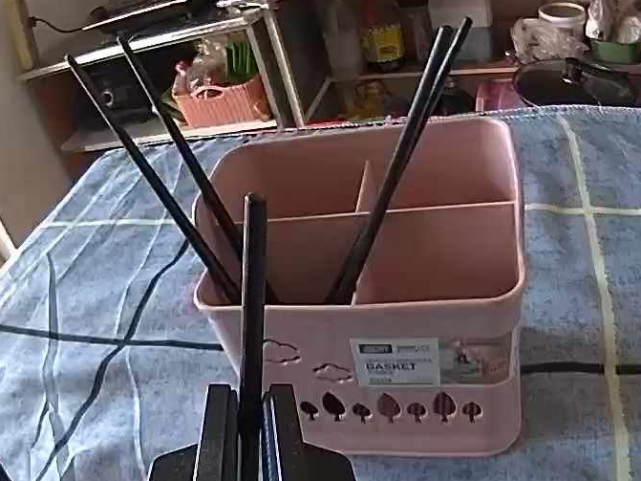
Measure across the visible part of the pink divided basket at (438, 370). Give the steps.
Real size ≈ 17.0 cm
Edges: (360, 129), (393, 453)
Size in pixels = sqrt((393 - 360)^2 + (453 - 129)^2) = 326 px
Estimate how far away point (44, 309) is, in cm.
49.5
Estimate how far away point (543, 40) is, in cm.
126.7
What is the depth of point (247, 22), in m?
1.201
